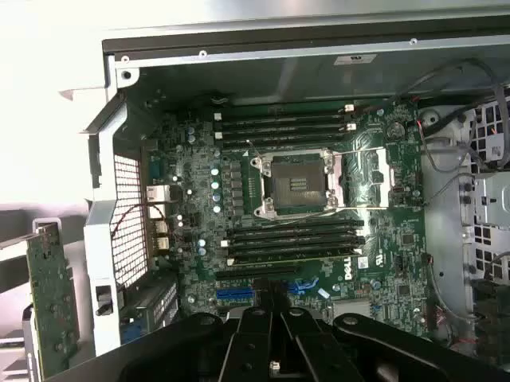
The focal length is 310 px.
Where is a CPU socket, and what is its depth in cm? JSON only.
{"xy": [300, 179], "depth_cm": 35.0}
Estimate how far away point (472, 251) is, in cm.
37.0
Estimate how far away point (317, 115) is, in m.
0.348
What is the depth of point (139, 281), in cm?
28.5
